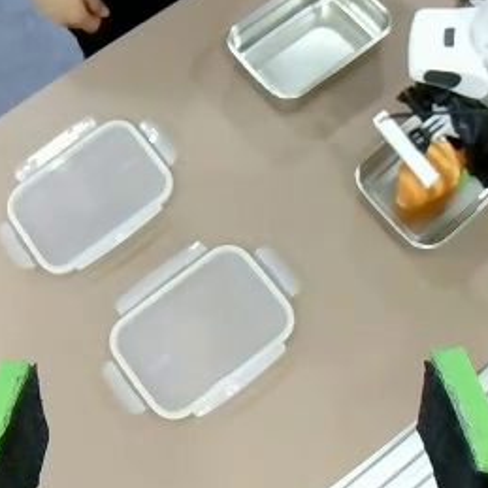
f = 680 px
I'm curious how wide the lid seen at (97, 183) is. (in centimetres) 21.0 cm
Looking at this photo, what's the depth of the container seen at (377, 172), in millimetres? 790 mm
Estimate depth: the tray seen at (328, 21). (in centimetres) 87.4 cm
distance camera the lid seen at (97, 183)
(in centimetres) 80.3 cm
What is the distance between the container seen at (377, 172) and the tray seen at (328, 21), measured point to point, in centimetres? 22.1 cm
